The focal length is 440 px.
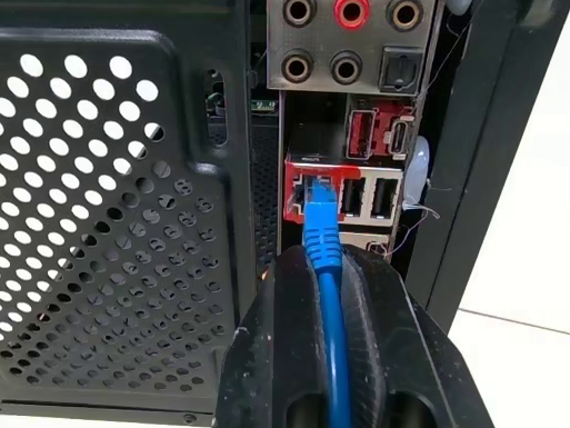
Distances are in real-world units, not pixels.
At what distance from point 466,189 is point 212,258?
7.5cm

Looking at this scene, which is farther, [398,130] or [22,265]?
[22,265]

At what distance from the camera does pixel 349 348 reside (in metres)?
0.074

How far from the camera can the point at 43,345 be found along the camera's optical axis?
16.2cm

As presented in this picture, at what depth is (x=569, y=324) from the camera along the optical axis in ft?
0.828

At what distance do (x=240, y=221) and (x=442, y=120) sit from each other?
0.194 ft

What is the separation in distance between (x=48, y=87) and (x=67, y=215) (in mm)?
38

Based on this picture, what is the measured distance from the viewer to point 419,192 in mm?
120

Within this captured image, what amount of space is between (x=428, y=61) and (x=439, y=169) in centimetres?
2.7

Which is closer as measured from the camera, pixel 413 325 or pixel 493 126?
pixel 413 325

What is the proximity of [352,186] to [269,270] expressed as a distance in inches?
1.88

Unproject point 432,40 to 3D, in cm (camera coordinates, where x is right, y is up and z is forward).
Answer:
(3.3, 3.9, 9.9)

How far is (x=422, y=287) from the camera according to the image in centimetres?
13.7

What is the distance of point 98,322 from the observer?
153 millimetres

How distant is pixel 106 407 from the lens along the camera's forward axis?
7.27 inches

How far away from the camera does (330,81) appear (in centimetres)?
10.3

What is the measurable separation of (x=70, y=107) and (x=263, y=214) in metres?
0.057

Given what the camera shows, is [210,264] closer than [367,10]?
No

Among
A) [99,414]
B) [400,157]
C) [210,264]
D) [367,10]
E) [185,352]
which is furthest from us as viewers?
[99,414]

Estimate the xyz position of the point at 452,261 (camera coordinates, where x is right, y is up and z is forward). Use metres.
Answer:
(0.050, -0.014, 0.131)

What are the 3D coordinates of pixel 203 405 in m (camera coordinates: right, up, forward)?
(-0.034, -0.080, 0.181)

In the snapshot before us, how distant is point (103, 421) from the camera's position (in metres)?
0.193

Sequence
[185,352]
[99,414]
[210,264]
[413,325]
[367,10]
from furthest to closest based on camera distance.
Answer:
[99,414]
[185,352]
[210,264]
[367,10]
[413,325]
